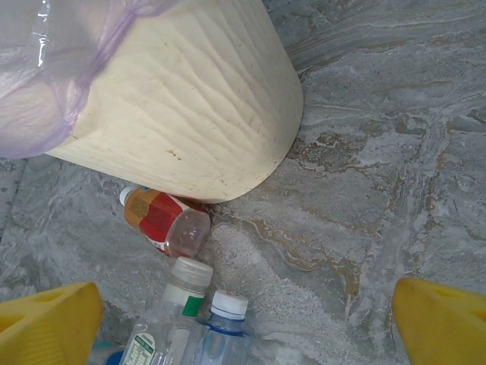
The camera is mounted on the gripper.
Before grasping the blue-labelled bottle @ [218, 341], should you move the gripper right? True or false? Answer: false
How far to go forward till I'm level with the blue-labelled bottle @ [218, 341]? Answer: Around 3.8 in to go.
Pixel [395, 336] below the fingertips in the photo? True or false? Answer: True.
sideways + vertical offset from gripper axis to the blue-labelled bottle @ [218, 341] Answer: Move 0.9 in left and 6.0 in down.
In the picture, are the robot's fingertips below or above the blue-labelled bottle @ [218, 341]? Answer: The robot's fingertips appear above the blue-labelled bottle @ [218, 341] in the picture.
